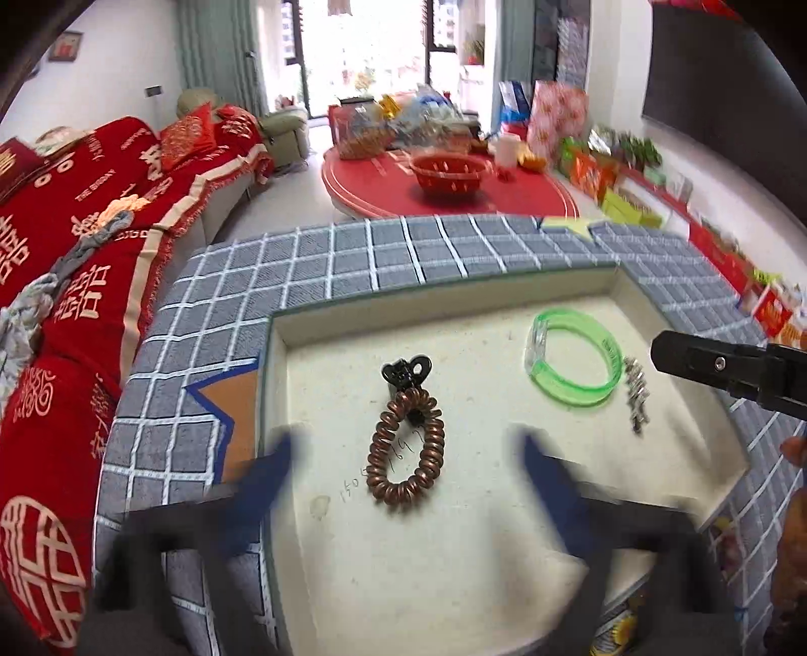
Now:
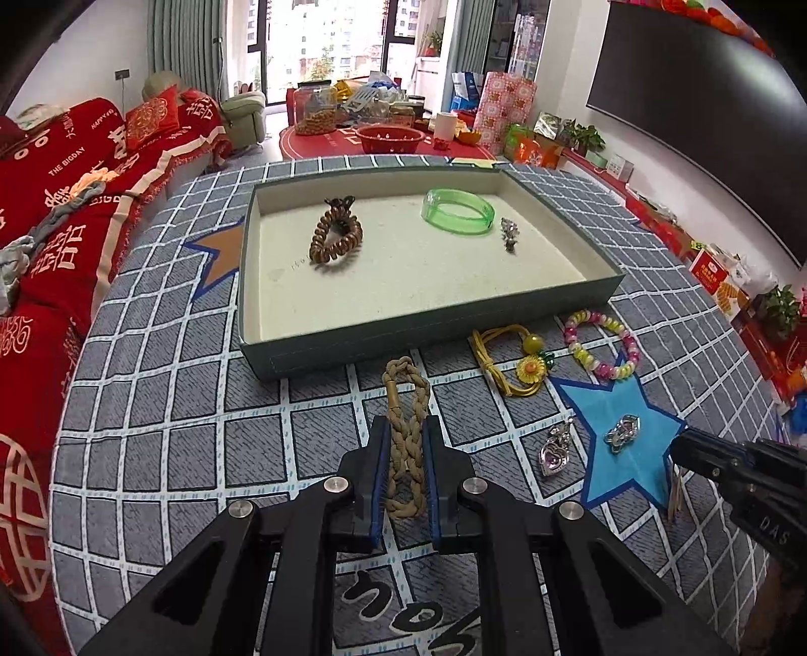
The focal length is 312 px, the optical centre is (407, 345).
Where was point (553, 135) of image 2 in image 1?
[608, 150]
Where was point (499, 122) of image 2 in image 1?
[553, 136]
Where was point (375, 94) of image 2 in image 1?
[425, 111]
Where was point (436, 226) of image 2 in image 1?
[546, 394]
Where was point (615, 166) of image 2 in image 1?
[674, 184]
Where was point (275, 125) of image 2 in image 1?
[319, 141]
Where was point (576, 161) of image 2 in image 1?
[635, 178]
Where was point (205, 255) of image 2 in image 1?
[215, 424]
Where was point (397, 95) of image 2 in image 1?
[449, 112]
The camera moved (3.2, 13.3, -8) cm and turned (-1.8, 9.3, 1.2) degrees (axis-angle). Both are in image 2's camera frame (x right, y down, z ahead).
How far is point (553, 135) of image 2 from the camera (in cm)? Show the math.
Same point in image 1: (608, 150)
Lens distortion: too large to triangulate
Estimated depth ≈ 193.3 cm
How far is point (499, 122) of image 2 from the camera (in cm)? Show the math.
Same point in image 1: (553, 136)
Lens distortion: too large to triangulate
Estimated depth ≈ 198.3 cm
